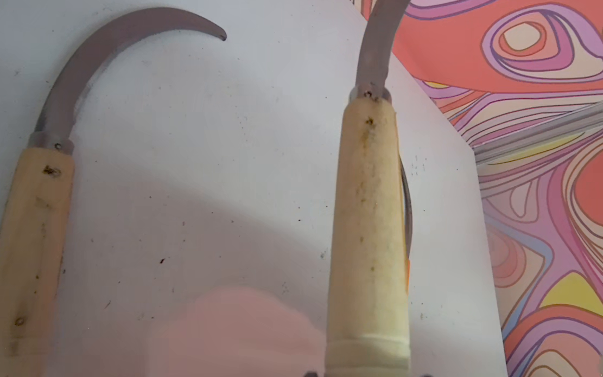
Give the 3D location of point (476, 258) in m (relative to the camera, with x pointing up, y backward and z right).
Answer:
(-0.122, -0.631, 0.325)

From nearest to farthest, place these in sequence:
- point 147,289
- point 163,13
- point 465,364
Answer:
point 147,289 → point 163,13 → point 465,364

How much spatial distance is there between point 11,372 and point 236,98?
0.208 meters

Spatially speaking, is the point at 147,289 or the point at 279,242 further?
the point at 279,242

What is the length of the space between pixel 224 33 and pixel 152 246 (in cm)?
17.5

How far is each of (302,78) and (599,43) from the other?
0.562 metres

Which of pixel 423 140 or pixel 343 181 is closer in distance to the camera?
pixel 343 181

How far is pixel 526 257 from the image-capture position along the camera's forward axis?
696 millimetres

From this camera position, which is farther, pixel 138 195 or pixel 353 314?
pixel 138 195

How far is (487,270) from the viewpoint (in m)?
0.656

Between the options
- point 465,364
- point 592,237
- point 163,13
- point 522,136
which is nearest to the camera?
point 163,13

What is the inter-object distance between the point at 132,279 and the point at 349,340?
0.160 m

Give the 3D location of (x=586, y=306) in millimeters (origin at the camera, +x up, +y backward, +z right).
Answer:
(-202, -587, 520)

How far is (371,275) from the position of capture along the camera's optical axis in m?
0.100

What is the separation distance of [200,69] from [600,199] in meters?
0.749

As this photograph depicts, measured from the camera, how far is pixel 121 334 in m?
0.207

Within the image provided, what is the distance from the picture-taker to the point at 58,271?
0.181 m

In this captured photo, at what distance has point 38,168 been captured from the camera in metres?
0.184

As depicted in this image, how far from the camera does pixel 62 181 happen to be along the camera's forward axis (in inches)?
7.45

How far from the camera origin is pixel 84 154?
0.218 m

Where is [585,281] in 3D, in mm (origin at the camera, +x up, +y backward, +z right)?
(-163, -599, 529)

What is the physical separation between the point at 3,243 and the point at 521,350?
2.529 feet

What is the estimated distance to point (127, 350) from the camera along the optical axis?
0.678 feet
